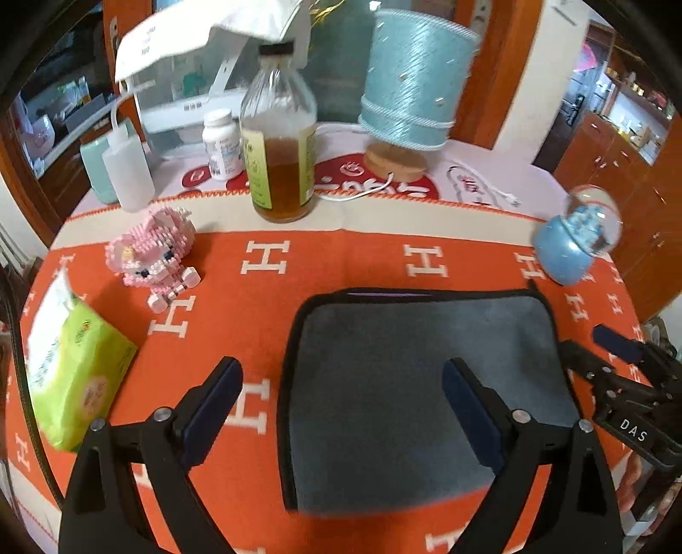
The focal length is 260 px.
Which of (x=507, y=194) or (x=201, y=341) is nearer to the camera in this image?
(x=201, y=341)

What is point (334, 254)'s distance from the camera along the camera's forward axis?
10.82 inches

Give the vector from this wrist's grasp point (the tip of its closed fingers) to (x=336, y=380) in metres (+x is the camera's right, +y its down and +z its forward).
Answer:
(-0.002, 0.035, 0.061)

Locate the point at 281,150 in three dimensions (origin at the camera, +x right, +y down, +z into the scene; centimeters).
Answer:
(-5.2, -12.5, 21.0)

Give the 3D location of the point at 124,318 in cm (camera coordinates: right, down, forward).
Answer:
(-22.8, 3.1, 20.8)

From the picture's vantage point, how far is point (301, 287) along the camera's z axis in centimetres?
24.9

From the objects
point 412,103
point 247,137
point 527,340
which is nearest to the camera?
point 247,137

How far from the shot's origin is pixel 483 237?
0.317 m

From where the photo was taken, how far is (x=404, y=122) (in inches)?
10.82

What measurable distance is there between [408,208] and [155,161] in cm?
46.6

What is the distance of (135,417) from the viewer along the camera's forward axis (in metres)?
0.160

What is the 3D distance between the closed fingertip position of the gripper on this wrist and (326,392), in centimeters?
6.9

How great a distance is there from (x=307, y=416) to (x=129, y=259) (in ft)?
0.643

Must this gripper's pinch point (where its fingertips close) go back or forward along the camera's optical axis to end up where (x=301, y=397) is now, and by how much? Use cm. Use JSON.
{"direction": "forward", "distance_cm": 4.9}

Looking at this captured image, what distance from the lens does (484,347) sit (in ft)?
0.725

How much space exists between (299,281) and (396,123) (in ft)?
0.767

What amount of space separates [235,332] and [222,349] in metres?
0.020

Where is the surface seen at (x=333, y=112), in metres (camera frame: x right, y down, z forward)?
(-0.013, -0.386, 0.479)

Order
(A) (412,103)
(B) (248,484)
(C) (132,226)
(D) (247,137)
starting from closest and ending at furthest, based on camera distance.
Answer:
(B) (248,484) → (D) (247,137) → (A) (412,103) → (C) (132,226)

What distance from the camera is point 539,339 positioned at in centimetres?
22.0

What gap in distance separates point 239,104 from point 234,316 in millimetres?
296

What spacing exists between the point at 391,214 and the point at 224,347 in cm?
24.6

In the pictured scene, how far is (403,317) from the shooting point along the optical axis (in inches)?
9.07

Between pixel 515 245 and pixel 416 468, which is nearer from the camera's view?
pixel 416 468

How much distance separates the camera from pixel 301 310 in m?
0.212

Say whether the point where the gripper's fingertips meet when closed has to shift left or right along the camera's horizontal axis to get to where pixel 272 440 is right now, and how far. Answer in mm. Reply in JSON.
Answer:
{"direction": "left", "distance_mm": 51}

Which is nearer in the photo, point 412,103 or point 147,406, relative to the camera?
point 147,406
